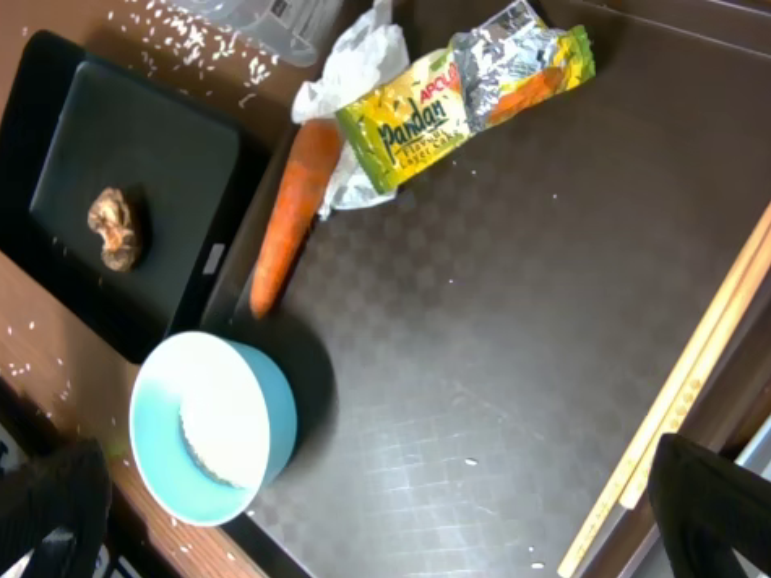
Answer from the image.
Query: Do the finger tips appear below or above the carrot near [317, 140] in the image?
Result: In the image, the finger tips are below the carrot near [317, 140].
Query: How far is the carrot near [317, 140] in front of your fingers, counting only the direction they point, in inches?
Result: 10.2 in from the fingertips.
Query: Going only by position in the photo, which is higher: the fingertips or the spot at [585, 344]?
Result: In the photo, the spot at [585, 344] appears higher than the fingertips.
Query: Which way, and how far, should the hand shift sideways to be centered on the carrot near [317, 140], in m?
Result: My estimate is 0.042 m to the left.
